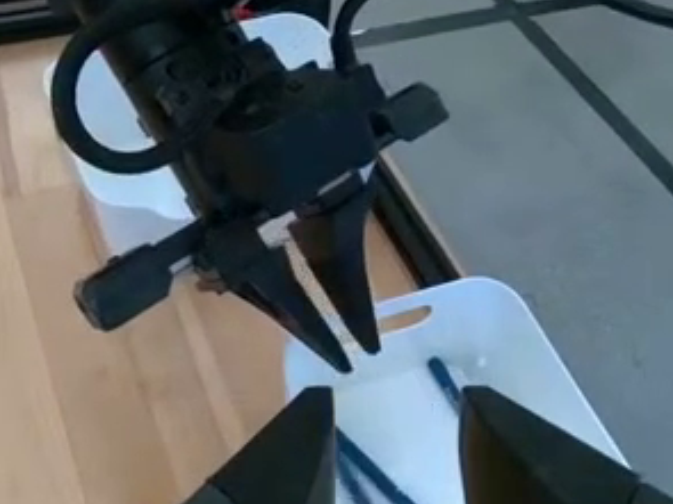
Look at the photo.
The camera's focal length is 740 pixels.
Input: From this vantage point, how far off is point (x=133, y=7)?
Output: Approximately 28.3 centimeters.
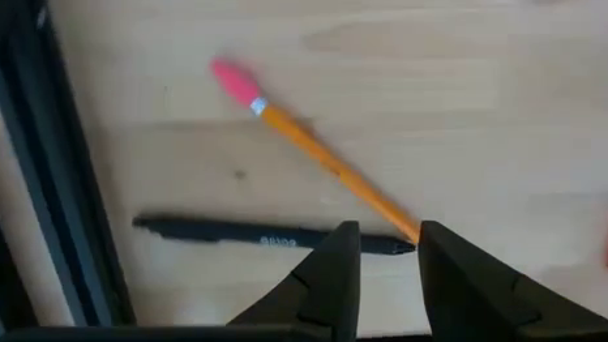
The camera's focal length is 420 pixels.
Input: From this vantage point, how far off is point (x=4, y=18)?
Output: Approximately 16.9 centimeters.
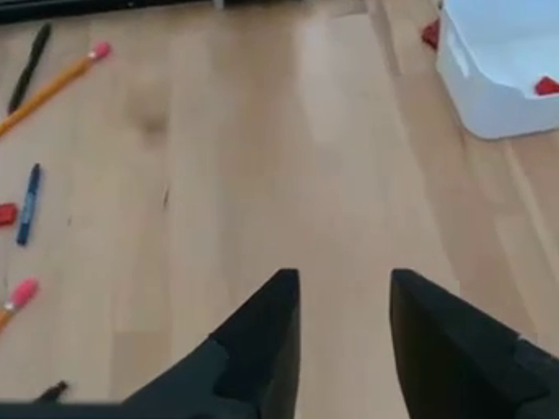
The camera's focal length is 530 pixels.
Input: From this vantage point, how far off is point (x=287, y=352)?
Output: Approximately 8.4 centimeters.
